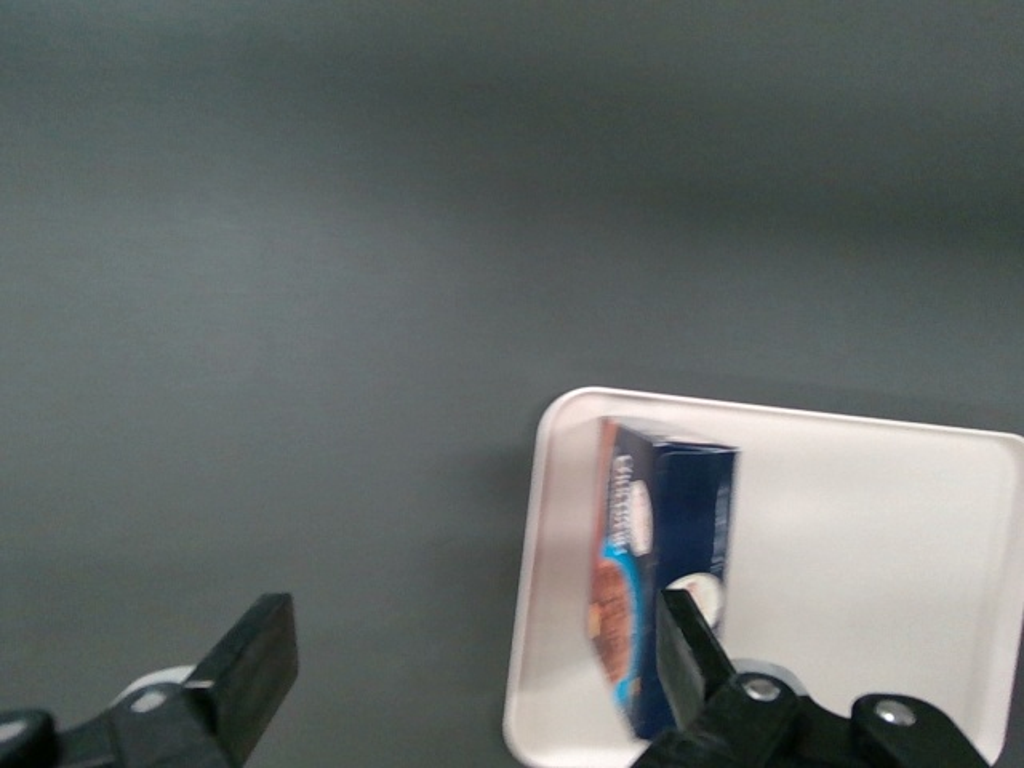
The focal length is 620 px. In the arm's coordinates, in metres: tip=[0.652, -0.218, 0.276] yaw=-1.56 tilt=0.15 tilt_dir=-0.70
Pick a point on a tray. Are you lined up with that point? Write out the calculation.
Tray: pixel (864, 544)
Spot straight below the gripper: (458, 450)
Gap right in the picture: about 0.299 m
Gap up in the picture: about -0.079 m
Picture right, in the arm's axes = (cos(yaw), sin(yaw)) = (cos(-1.56), sin(-1.56)) = (0.011, -1.000)
Picture up, in the arm's axes = (-sin(yaw), cos(yaw)) = (1.000, 0.011)
Move = gap right * picture right + gap up * picture up = 0.299 * (0.011, -1.000) + (-0.079) * (1.000, 0.011) = (-0.076, -0.300) m
New position = tip + move = (0.652, -0.218) + (-0.076, -0.300) = (0.576, -0.518) m
Length of the move = sqrt((-0.076)^2 + (-0.300)^2) = 0.309 m
Lined up (within 0.02 m)? 0.309 >= 0.02, so no
